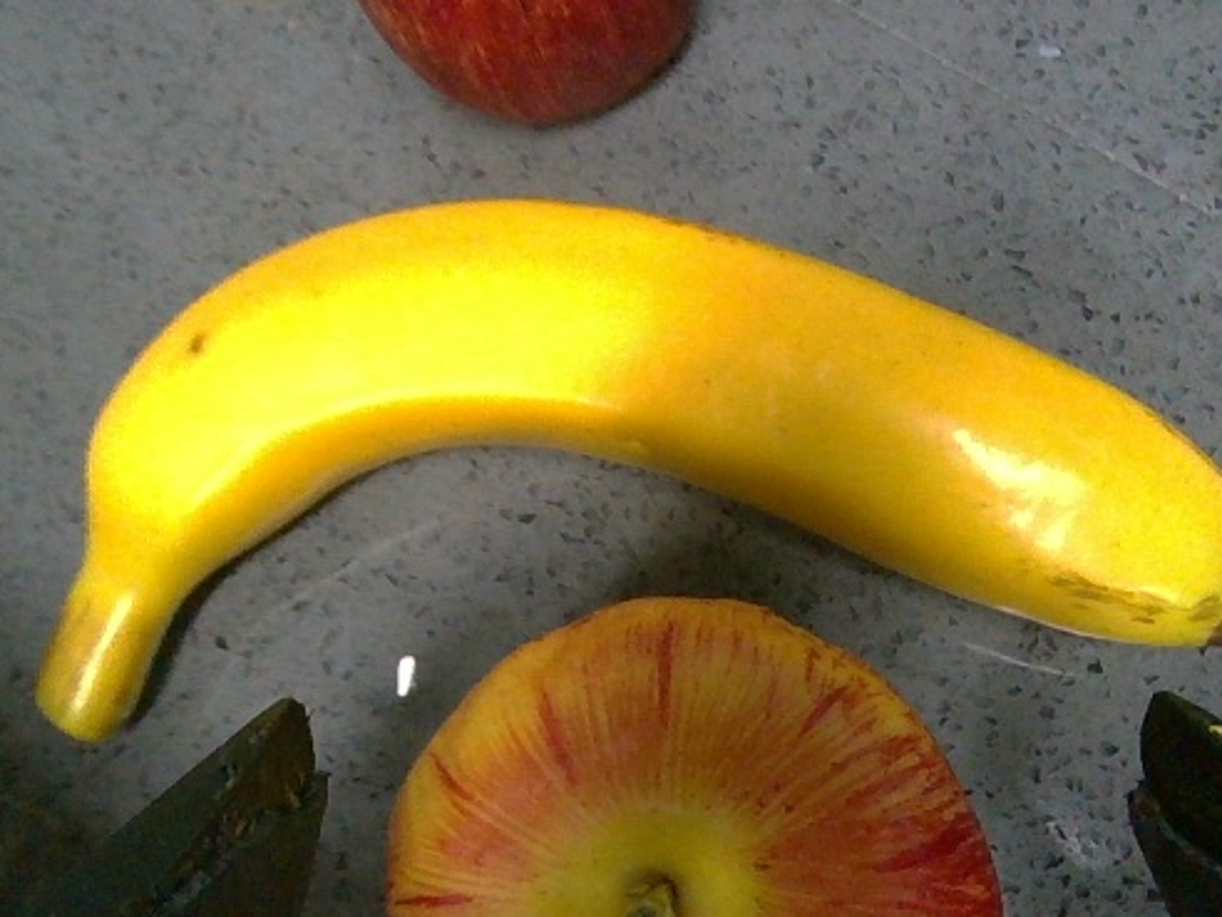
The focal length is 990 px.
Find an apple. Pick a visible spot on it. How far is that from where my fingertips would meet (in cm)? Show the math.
Where the fingertips would meet: at (704, 711), depth ≈ 10.2 cm
Apple: at (694, 851), depth ≈ 9.6 cm
Ahead = object depth − fingertip depth = 9.6 − 10.2 = -0.6 cm
Right of the fingertips ≈ -0.1 cm
Down from the fingertips ≈ 1.2 cm
Distance = √(ahead² + right² + down²) = √((-0.6)² + (-0.1)² + 1.2²) = 1.3 cm
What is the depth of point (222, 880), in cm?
8.1
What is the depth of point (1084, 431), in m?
0.131
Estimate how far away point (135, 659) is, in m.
0.167
